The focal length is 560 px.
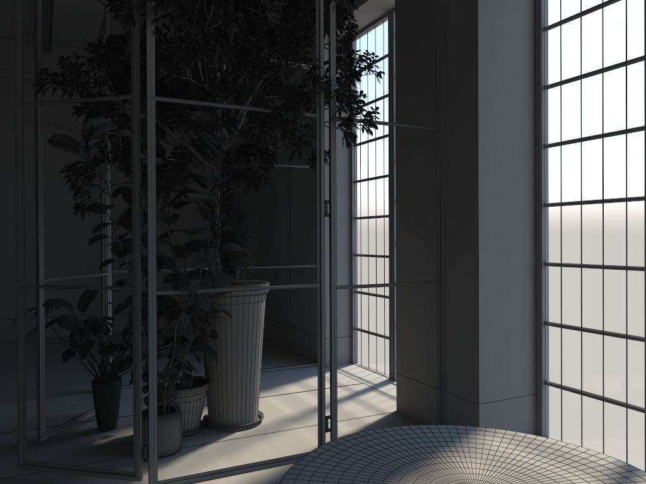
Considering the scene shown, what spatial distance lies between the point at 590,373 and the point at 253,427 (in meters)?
2.42

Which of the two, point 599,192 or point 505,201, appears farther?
point 505,201

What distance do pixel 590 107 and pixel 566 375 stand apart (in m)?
1.81

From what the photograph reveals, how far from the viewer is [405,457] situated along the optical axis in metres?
2.73

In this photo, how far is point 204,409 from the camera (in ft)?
15.5

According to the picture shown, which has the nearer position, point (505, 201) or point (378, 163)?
point (505, 201)

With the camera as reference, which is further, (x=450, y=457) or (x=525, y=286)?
(x=525, y=286)

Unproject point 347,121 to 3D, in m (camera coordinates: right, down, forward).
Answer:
(0.16, -0.81, 3.77)

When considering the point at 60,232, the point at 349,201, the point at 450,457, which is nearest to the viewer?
the point at 450,457

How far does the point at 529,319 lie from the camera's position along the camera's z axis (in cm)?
401

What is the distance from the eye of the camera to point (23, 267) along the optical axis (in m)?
3.37

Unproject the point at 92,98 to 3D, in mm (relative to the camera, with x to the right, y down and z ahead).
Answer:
(-1338, -833, 3247)

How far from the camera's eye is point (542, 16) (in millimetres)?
3980

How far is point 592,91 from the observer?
3.65 m

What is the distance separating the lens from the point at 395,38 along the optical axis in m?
4.66

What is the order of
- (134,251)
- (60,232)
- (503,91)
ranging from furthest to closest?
(60,232)
(503,91)
(134,251)

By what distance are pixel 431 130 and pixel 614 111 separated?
1190mm

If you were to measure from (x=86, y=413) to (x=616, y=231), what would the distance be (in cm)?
400

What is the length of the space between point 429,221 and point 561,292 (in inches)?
41.7

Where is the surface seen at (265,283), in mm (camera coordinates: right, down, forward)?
(-441, 324, 4318)

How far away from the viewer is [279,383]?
5.58 metres

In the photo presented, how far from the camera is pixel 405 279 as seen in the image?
4.56 metres

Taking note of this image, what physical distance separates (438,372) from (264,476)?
1.48 m
